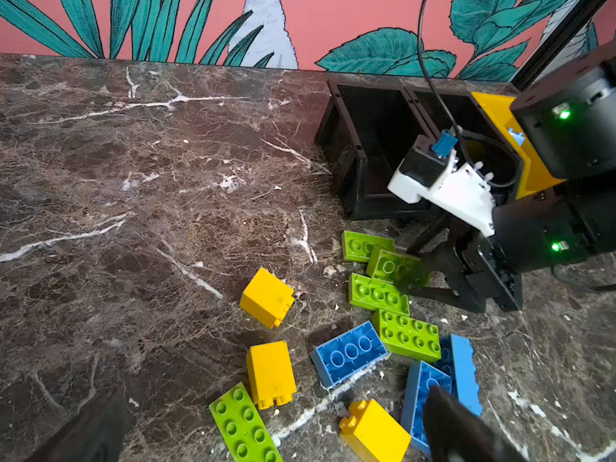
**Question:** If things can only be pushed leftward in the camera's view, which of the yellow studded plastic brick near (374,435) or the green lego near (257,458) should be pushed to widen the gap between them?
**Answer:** the green lego

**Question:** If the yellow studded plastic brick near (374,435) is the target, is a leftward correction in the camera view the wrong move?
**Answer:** yes

